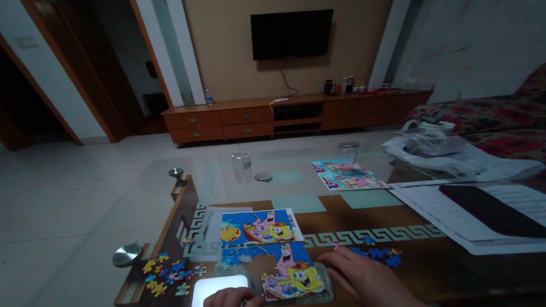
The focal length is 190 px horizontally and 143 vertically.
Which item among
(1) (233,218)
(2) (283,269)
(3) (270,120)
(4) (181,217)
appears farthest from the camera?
(3) (270,120)

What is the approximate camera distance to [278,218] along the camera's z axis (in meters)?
0.420

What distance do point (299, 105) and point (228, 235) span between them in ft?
5.548

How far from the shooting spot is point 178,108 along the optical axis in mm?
1792

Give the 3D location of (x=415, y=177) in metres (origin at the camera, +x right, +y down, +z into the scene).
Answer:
(0.460, 0.108, 0.697)

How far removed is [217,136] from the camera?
170.5 centimetres

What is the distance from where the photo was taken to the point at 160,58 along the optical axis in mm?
1566

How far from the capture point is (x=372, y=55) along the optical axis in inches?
82.57

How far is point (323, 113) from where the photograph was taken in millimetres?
1933

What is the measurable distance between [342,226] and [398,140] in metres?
0.449

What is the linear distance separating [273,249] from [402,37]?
94.96 inches

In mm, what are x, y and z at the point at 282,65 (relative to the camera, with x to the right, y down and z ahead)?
(77, -1091, 1858)

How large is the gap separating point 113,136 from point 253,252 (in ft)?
7.878

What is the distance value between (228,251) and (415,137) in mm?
699

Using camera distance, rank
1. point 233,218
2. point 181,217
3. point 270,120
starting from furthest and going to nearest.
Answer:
1. point 270,120
2. point 181,217
3. point 233,218

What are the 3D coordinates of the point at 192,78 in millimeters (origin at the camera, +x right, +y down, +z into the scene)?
(-753, -929, 1721)

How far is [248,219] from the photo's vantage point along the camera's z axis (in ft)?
1.347

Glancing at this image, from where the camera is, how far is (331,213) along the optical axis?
0.693 meters

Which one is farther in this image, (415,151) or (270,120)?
(270,120)

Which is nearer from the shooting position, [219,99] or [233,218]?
[233,218]

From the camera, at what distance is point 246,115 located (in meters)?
1.700

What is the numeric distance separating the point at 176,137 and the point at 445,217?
5.801 feet
